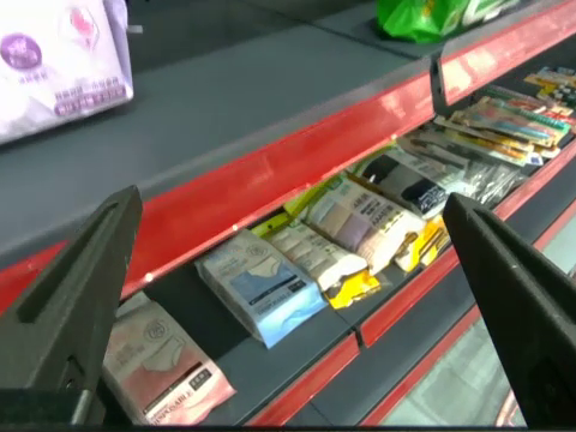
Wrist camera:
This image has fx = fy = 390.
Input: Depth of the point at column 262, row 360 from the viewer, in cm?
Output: 58.6cm from the camera.
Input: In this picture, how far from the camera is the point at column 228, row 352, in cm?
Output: It's roughly 59.2cm from the lens.
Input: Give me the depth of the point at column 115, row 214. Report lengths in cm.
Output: About 11.0cm from the camera.
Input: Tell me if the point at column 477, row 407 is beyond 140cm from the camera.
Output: no
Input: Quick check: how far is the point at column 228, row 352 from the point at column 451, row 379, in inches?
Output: Roughly 30.1in in a straight line.
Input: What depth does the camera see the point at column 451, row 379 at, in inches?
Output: About 42.7in.
